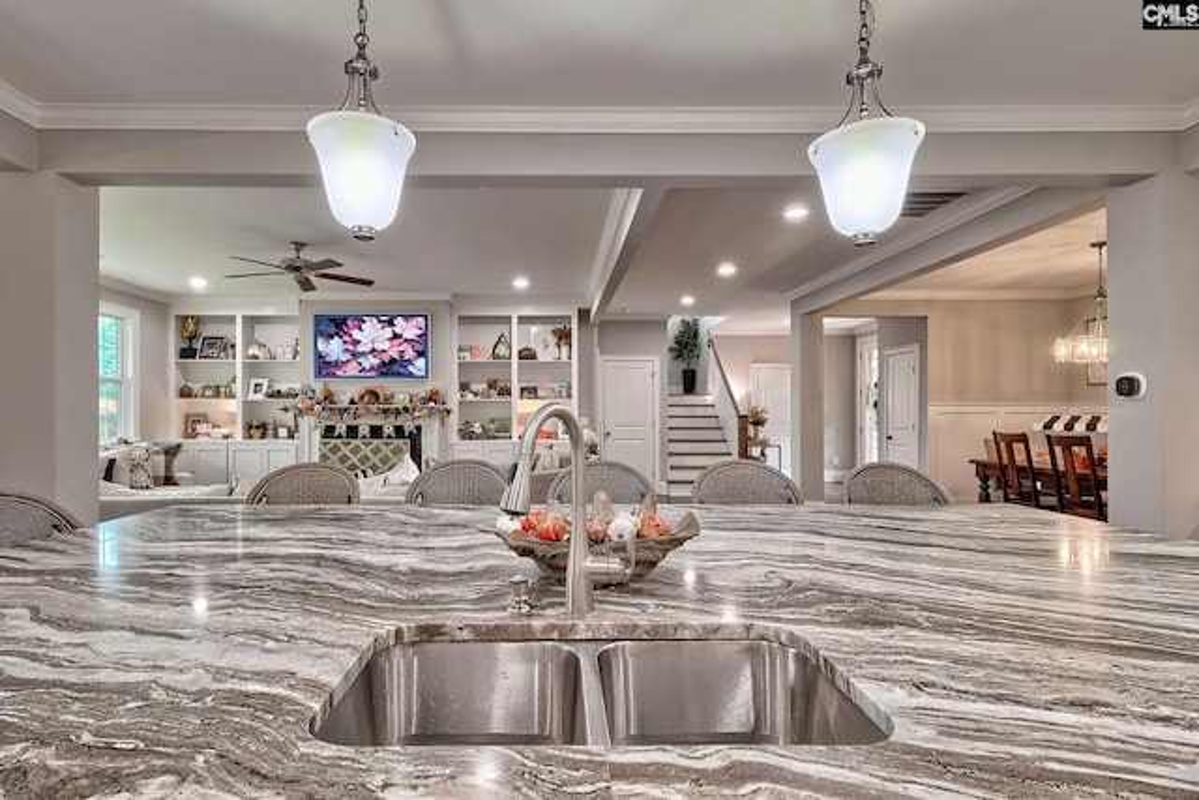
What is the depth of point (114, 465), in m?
6.08
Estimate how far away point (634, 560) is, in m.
1.33
